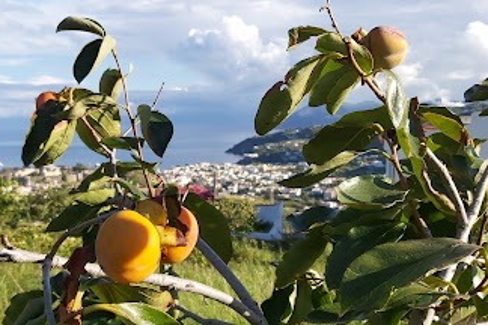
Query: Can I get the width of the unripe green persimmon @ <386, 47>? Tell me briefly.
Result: The unripe green persimmon @ <386, 47> measures 0.05 metres across.
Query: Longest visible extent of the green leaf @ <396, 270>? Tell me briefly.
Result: The estimated length of the green leaf @ <396, 270> is 0.16 metres.
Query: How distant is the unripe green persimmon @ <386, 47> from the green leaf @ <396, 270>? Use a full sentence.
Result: A straight line from the green leaf @ <396, 270> to the unripe green persimmon @ <386, 47> would be 0.28 metres long.
